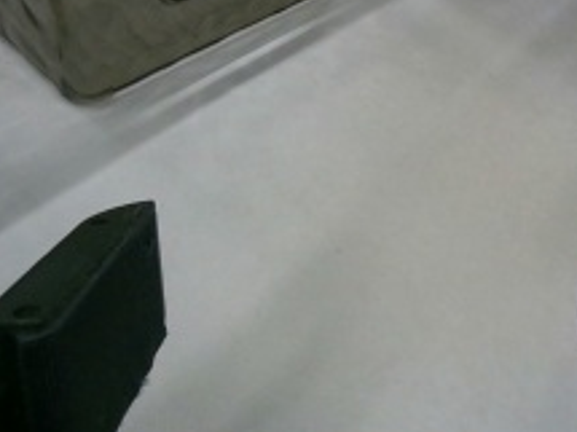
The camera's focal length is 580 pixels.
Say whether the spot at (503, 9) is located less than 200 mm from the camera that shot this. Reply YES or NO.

NO

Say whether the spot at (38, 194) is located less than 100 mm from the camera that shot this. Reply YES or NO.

NO

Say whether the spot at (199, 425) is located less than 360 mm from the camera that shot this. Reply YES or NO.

YES

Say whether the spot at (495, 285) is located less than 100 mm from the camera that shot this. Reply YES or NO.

NO

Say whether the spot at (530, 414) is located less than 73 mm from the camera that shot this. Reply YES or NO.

NO

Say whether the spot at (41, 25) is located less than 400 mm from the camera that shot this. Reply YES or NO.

YES

